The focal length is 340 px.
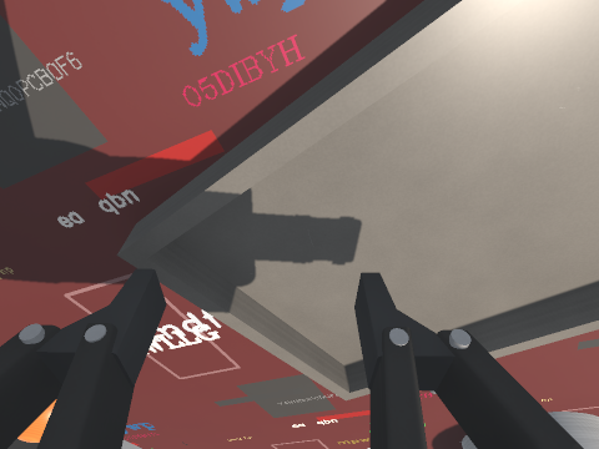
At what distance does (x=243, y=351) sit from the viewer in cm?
18.3

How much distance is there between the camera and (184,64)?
8.8 centimetres

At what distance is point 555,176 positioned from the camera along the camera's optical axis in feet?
0.342

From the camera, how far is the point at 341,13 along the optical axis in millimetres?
80

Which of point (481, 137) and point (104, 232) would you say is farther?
point (104, 232)

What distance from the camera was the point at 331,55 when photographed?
8.6 centimetres

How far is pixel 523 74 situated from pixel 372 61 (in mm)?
42

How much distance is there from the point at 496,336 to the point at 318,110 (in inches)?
5.22

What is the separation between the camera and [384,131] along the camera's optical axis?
3.78 inches

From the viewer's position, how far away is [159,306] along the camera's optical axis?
10.5 centimetres

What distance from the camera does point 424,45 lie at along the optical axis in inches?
2.73

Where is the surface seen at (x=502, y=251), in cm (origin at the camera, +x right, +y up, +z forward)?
(7.6, -1.0, 12.6)

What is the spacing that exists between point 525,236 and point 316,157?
0.269 ft

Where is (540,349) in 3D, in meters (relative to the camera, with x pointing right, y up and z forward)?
(0.126, -0.065, 0.175)

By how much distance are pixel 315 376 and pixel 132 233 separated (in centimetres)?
10.8
